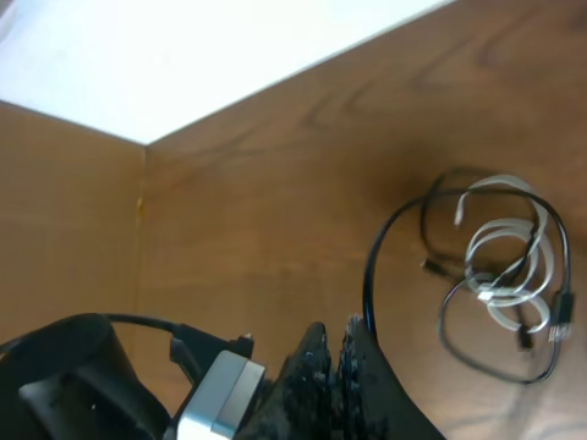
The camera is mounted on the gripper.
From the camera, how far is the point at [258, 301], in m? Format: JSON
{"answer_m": 0.70}
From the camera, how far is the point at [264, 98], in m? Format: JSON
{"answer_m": 0.77}
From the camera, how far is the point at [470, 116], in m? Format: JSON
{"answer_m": 0.50}
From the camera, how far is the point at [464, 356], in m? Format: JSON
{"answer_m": 0.46}
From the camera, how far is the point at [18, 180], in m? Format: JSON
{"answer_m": 0.83}
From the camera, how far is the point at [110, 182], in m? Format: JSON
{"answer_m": 0.96}
